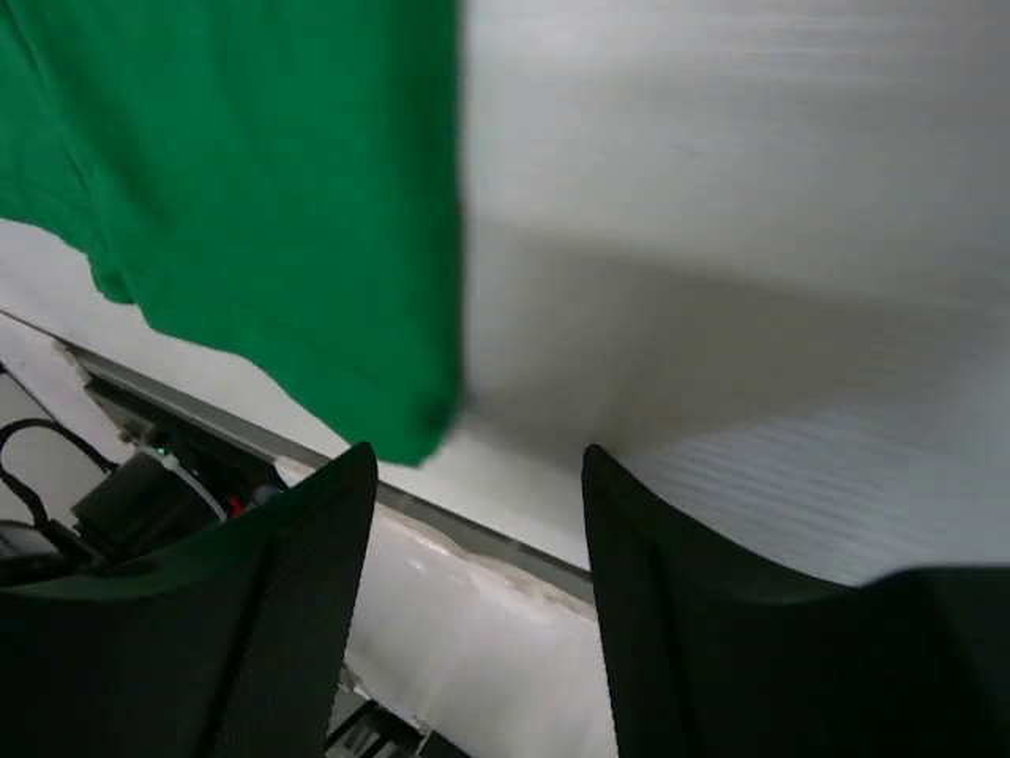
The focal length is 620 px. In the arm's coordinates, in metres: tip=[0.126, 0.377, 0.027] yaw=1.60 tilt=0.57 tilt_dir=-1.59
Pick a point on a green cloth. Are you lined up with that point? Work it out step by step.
Green cloth: pixel (243, 158)
Going straight down, the gripper lands at: (507, 423)
Error right in the picture ≈ -0.066 m
Error up in the picture ≈ 0.054 m
Picture right, in the arm's axes = (cos(yaw), sin(yaw)) = (cos(1.60), sin(1.60)) = (-0.029, 1.000)
Picture up, in the arm's axes = (-sin(yaw), cos(yaw)) = (-1.000, -0.029)
Move = error right × picture right + error up × picture up = -0.066 × (-0.029, 1.000) + 0.054 × (-1.000, -0.029) = (-0.052, -0.068) m
Goal = tip + move = (0.126, 0.377) + (-0.052, -0.068) = (0.074, 0.309) m
Distance to move = √((-0.052)² + (-0.068)²) = 0.086 m
Lined up (within 0.02 m)? 0.086 ≥ 0.02, so no
